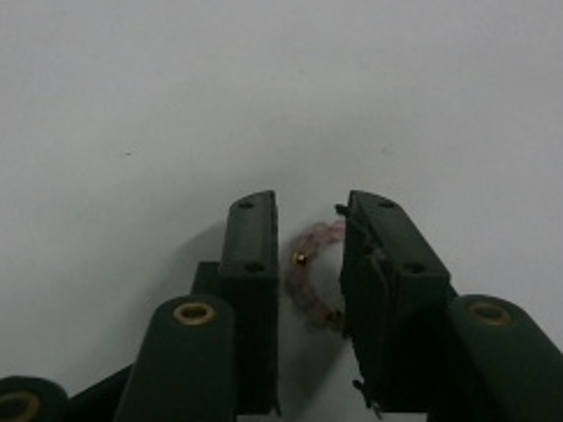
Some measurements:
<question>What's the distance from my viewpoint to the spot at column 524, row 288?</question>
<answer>Approximately 0.111 meters.</answer>
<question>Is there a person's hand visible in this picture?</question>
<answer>No, there isn't.</answer>
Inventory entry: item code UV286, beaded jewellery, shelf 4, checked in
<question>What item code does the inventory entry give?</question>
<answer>UV286</answer>
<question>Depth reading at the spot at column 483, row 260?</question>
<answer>It's 0.113 meters away.</answer>
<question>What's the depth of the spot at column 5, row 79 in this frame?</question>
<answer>The camera is 0.126 meters from the spot at column 5, row 79.</answer>
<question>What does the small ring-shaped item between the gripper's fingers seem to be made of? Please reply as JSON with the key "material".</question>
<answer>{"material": "pink translucent beads with a few gold-coloured beads"}</answer>
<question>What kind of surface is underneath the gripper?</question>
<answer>A plain white or pale grey surface</answer>
